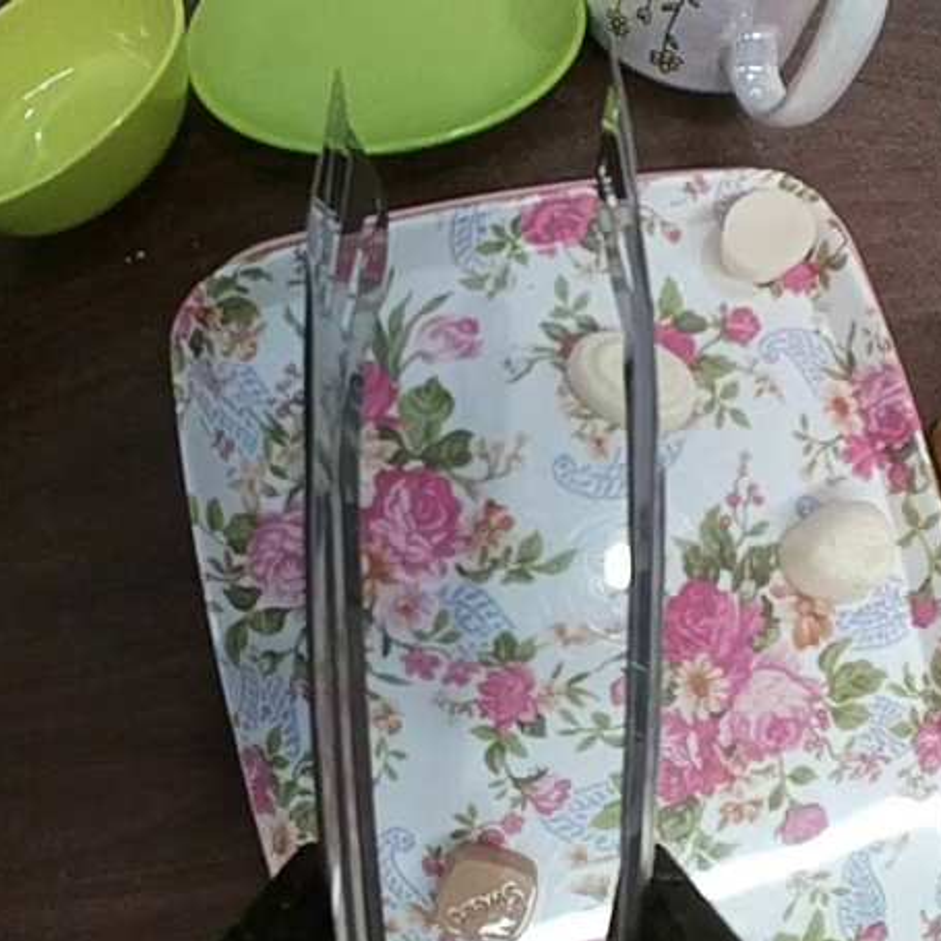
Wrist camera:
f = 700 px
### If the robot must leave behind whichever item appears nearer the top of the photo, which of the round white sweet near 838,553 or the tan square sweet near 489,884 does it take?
The tan square sweet.

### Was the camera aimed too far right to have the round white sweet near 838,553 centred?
No.

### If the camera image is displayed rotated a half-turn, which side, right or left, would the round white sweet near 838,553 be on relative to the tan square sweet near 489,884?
Left.

